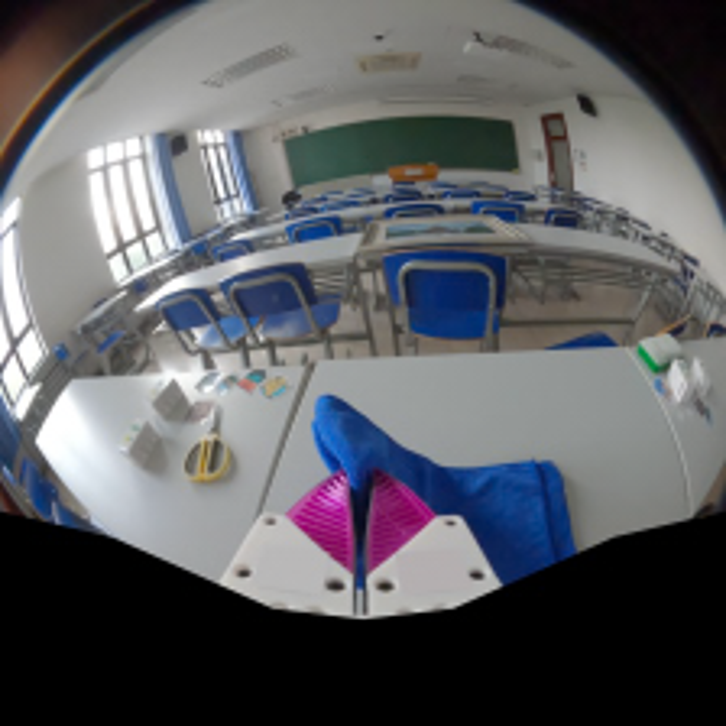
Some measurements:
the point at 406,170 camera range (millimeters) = 4465
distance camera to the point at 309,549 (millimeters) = 76
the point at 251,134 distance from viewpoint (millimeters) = 4693
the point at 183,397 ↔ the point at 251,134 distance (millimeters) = 7366
